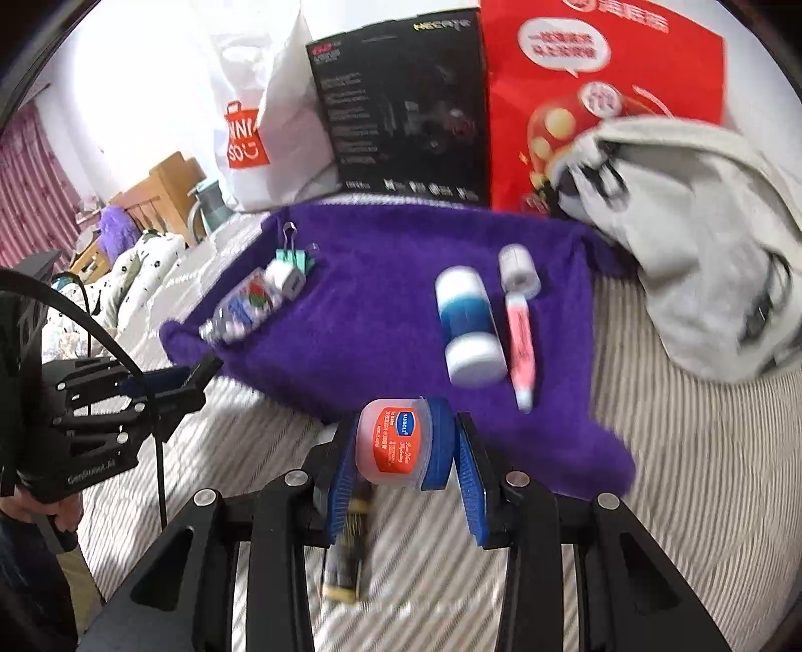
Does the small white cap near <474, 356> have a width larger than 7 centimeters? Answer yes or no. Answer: No.
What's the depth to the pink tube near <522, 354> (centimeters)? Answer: The pink tube near <522, 354> sits about 19.0 centimeters away.
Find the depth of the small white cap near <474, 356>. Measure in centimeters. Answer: The depth is 17.4 centimeters.
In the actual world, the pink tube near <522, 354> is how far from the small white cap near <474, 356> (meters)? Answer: Straight line: 0.039 meters.
